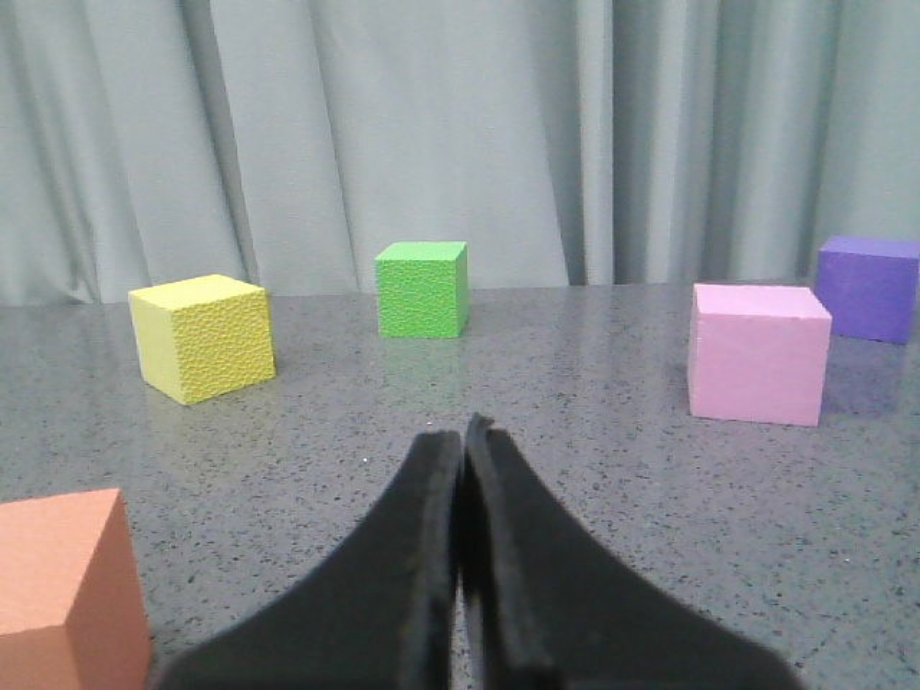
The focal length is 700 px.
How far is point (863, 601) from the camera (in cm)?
24.4
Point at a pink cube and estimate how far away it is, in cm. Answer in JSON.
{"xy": [758, 337], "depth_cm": 36.2}
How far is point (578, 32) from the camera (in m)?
0.604
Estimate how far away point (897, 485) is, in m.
0.314
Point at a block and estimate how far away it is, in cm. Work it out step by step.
Position in the image: (203, 329)
Edges: (139, 350), (269, 327)
Size in the image = √((269 − 139)² + (350 − 327)²) = 132 px
Actual size ≈ 8.3 cm
Depth = focal length × actual size / size in the image = 700 × 8.3 / 132 = 44.0 cm
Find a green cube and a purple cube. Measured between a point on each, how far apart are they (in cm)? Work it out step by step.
Green cube: pixel (423, 288), depth ≈ 51.0 cm
Purple cube: pixel (867, 276), depth ≈ 48.1 cm
Offset in the image plane ≈ 30.2 cm
Depth offset = 51.0 − 48.1 = 2.9 cm
Straight-line distance = √(offset in the image plane² + depth offset²) = √(30.2² + 2.9²) = 30.3 cm
